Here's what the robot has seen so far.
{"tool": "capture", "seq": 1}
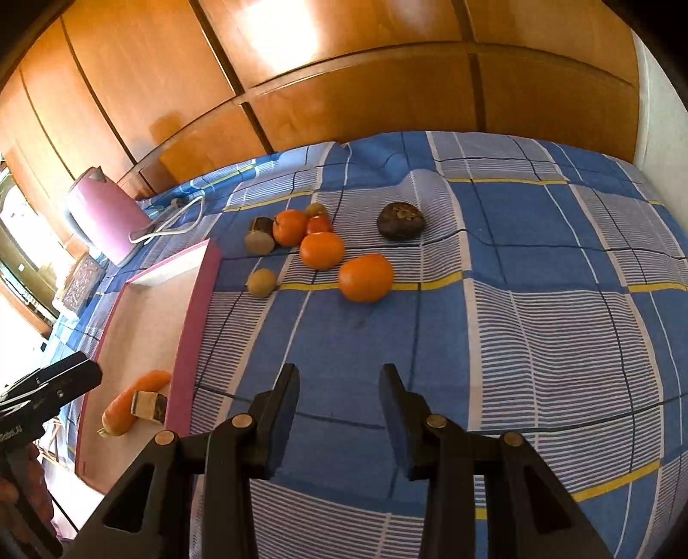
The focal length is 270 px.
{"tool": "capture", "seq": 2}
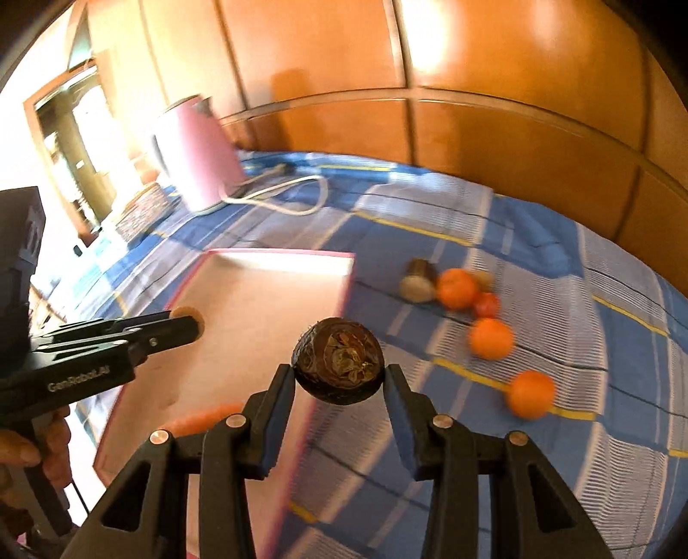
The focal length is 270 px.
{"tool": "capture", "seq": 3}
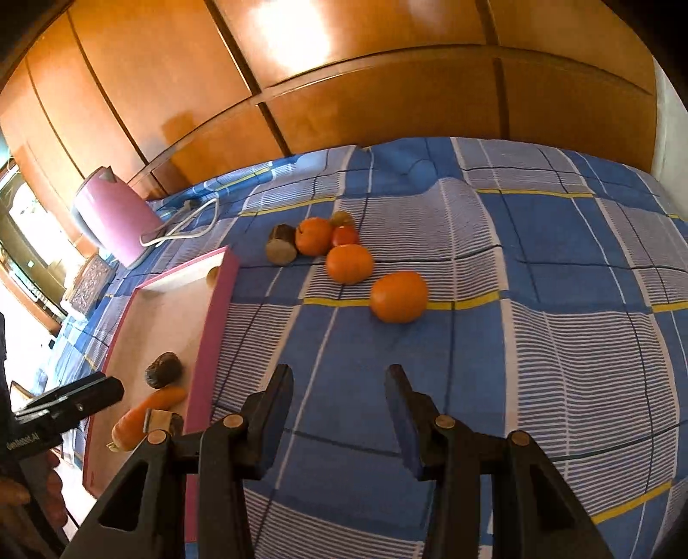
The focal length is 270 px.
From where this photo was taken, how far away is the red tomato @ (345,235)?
It's roughly 0.234 m from the lens.
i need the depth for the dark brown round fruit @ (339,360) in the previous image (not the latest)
Depth: 0.114 m.
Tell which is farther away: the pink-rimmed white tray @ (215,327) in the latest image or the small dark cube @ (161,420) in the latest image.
Probably the pink-rimmed white tray.
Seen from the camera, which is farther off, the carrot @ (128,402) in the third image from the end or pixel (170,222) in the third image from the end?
Pixel (170,222) in the third image from the end is farther.
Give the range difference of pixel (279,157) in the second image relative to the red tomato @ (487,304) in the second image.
Looks like 0.302 m.
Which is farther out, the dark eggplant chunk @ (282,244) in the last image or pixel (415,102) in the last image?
That's pixel (415,102) in the last image.
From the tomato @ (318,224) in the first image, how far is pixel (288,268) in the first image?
Roughly 0.052 m in a straight line.
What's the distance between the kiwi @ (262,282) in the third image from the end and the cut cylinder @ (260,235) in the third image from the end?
roughly 0.062 m
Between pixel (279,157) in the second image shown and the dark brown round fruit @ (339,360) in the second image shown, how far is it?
Best guess: 0.530 m.
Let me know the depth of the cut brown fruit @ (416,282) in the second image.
Roughly 0.226 m.
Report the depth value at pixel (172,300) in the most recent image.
0.300 m from the camera.
